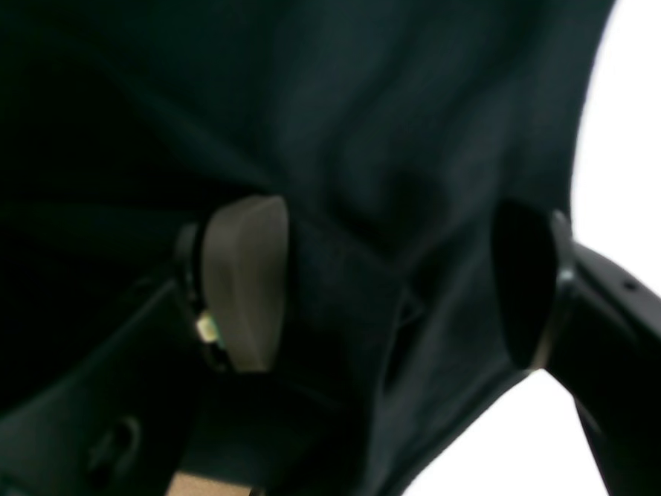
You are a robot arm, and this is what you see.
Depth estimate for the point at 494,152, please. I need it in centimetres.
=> 11.6 cm, roughly.
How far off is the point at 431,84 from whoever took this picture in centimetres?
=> Roughly 11.3 cm from the viewpoint.
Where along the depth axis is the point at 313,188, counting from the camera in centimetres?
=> It's roughly 12.3 cm from the lens.
